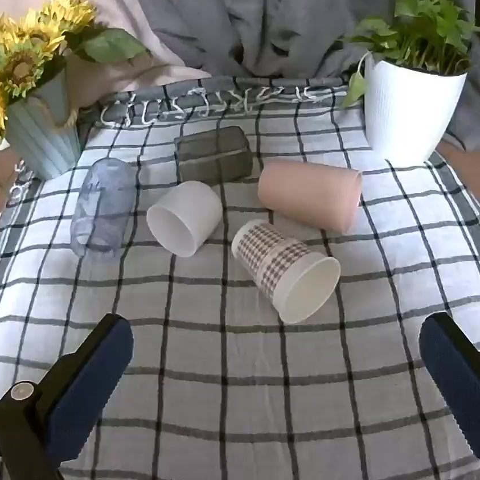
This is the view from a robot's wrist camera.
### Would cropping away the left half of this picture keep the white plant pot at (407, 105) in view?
yes

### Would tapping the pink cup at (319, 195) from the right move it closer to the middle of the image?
yes

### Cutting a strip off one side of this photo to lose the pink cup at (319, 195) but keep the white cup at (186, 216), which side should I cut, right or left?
right

